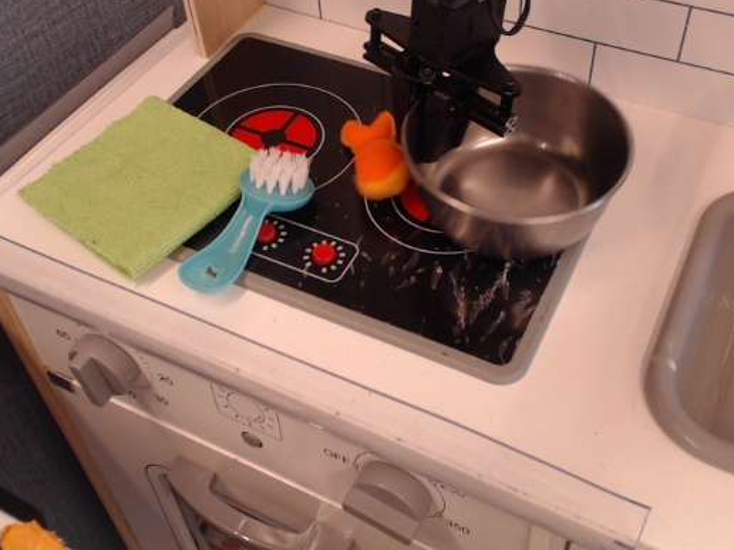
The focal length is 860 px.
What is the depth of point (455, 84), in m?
0.452
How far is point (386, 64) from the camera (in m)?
0.484
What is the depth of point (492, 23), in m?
0.457
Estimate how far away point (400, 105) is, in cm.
47.6
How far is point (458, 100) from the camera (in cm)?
45.5
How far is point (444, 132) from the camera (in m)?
0.464
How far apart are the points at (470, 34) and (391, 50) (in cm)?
5.7
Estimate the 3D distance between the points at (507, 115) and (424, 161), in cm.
6.1
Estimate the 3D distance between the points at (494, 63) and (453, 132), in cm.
5.3
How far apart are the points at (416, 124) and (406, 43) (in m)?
0.056
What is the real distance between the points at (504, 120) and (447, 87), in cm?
3.6
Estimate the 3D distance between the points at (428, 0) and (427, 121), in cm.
6.7
